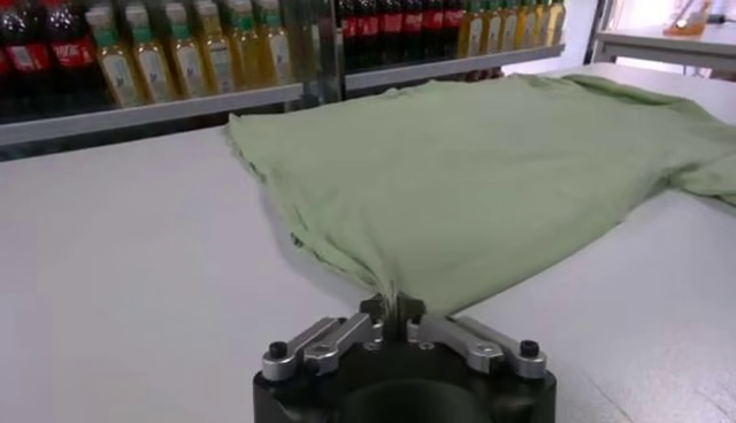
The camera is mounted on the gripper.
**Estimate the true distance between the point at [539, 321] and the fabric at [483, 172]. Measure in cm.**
17.9 centimeters.

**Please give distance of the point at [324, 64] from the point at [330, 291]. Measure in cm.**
78.3 centimeters.

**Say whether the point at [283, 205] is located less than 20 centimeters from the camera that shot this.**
No.

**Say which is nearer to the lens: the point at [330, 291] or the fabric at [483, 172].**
The point at [330, 291].

